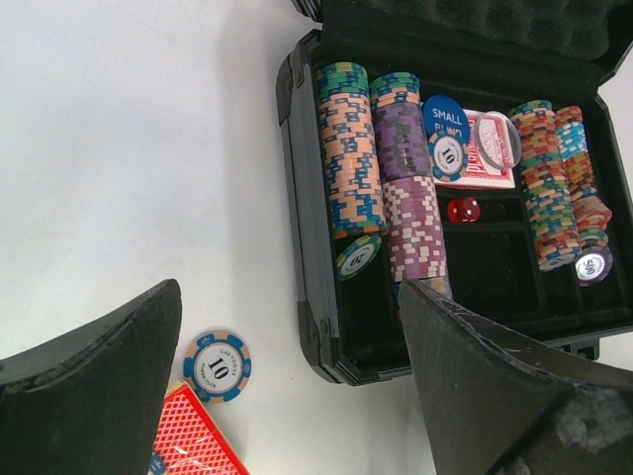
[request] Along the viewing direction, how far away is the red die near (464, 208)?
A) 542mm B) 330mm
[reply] B)
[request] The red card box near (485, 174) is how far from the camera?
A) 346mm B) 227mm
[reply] A)
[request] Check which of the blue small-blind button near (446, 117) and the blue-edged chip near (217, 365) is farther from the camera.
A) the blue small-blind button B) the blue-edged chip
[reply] A)
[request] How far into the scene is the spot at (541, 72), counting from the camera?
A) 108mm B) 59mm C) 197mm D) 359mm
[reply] D)
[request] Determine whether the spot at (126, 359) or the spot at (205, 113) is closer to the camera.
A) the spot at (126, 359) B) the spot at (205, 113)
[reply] A)
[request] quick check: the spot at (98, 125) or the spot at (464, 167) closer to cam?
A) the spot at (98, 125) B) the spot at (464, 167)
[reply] A)
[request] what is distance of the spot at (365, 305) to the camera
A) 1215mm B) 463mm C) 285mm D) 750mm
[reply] C)
